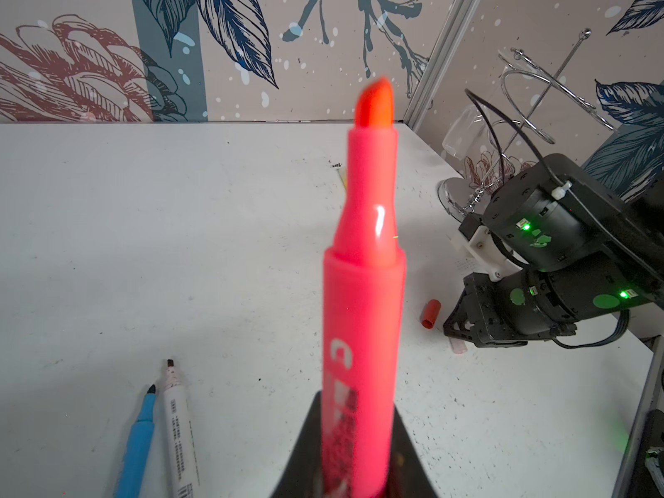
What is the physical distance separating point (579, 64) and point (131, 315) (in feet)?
2.60

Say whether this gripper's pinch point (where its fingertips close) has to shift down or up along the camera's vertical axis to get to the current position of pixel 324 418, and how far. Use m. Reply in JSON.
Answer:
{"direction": "up", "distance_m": 0.016}

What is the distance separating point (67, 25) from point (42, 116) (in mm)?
127

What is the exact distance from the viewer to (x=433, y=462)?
26.5 cm

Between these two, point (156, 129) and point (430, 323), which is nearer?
point (430, 323)

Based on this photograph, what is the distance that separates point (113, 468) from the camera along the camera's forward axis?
0.21 m

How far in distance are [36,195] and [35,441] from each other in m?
0.25

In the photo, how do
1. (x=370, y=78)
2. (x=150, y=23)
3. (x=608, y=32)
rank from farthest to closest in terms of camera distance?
(x=370, y=78)
(x=608, y=32)
(x=150, y=23)

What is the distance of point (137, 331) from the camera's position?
0.887 feet

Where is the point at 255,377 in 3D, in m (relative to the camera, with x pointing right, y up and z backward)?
(-0.071, -0.113, -0.272)

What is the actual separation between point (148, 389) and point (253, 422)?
8.8cm

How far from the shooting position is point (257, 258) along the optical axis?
357 mm

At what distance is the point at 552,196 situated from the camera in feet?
0.63

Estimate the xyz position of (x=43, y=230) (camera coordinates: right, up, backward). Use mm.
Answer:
(-294, 18, -306)

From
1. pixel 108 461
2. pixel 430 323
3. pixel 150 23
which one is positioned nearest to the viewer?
pixel 108 461

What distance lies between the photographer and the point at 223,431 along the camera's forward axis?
24.0 cm

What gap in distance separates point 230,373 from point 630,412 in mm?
529

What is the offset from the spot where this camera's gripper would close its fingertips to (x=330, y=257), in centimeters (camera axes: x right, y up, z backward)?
(-0.7, 4.7, 4.5)

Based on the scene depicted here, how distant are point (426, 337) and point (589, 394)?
0.25 meters

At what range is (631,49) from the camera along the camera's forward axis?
43.3 cm

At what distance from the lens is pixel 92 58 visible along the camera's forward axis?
0.41 metres

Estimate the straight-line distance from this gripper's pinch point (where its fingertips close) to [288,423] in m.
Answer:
0.19

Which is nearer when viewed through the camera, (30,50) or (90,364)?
(90,364)

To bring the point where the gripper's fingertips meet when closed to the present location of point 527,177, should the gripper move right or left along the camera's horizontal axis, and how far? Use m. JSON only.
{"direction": "right", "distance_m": 0.150}

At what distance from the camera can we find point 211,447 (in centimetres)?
23.1

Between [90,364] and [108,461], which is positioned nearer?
[108,461]

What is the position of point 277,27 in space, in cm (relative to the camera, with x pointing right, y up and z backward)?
(-9.8, 37.4, -50.4)
